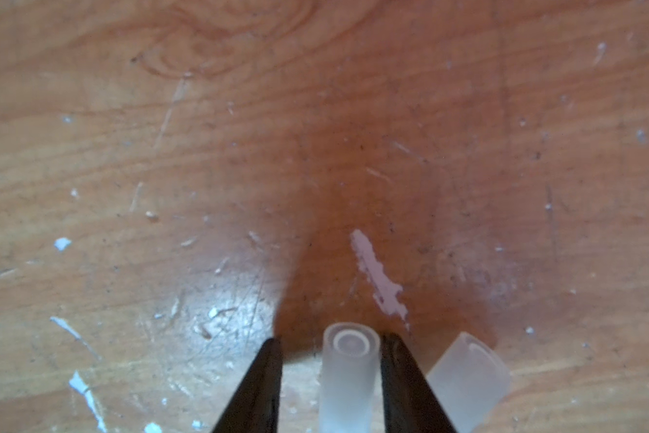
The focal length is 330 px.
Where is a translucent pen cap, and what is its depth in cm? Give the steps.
Position in the image: (350, 341)
Endpoints: (319, 394), (372, 397)
Size in the image = √((372 - 319)² + (397 - 394)²) = 53 px
True size ≈ 1.4 cm
Depth = focal length × true size / size in the image = 330 × 1.4 / 53 = 8.7 cm
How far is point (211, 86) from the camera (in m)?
0.083
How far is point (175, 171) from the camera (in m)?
0.088
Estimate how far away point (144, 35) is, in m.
0.081
